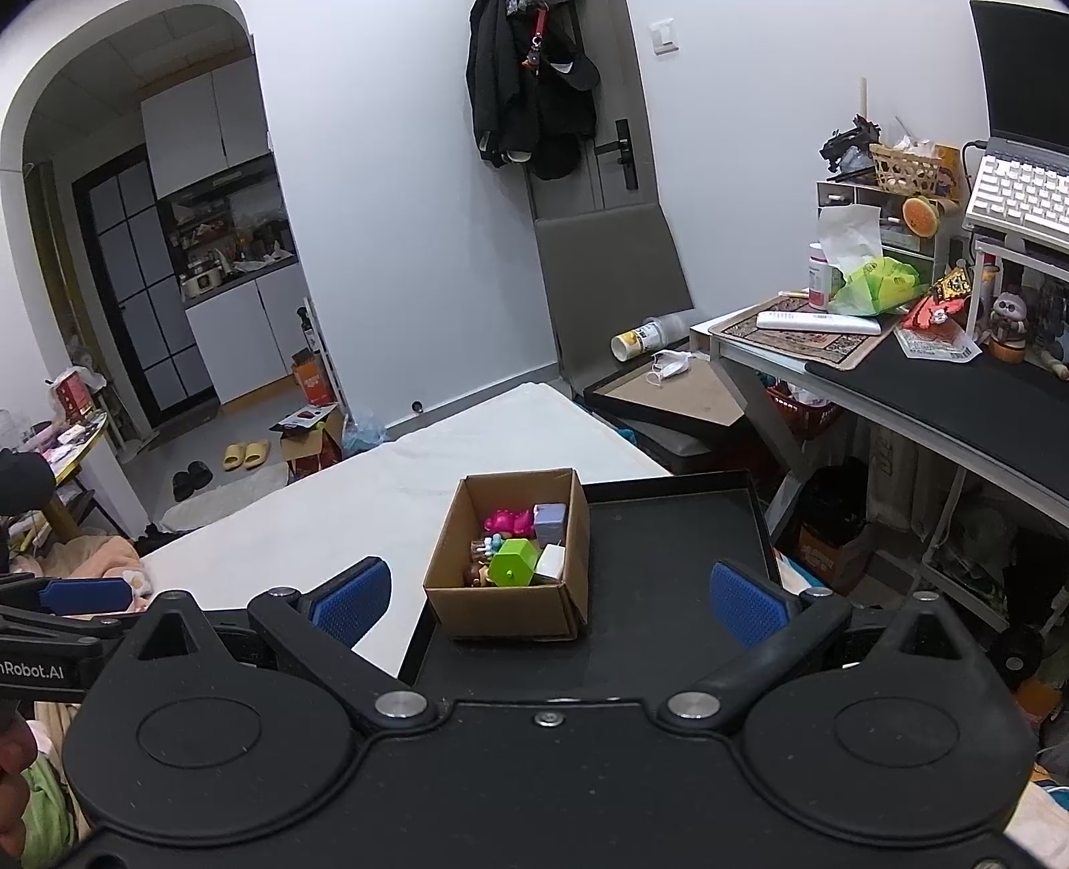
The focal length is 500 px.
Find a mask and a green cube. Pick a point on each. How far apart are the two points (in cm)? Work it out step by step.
Mask: pixel (669, 363), depth ≈ 106.5 cm
Green cube: pixel (514, 565), depth ≈ 55.4 cm
Difference in the image plane ≈ 43.6 cm
Depth difference = 106.5 - 55.4 = 51.1 cm
Straight-line distance = sqrt(difference in the image plane^2 + depth difference^2) = sqrt(43.6^2 + 51.1^2) = 67.2 cm
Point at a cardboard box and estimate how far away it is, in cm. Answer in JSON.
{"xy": [536, 611], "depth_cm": 47.0}
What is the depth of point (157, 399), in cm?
268.3
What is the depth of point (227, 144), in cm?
204.0
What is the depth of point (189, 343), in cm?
266.6
